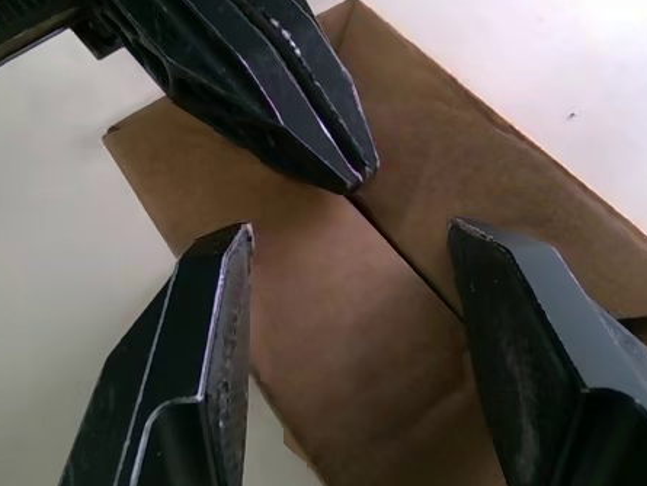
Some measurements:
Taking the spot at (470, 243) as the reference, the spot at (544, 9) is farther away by 12 cm.
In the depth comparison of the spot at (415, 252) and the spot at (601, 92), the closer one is the spot at (415, 252).
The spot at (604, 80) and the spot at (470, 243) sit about 13 cm from each other.
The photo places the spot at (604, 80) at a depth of 20 cm.
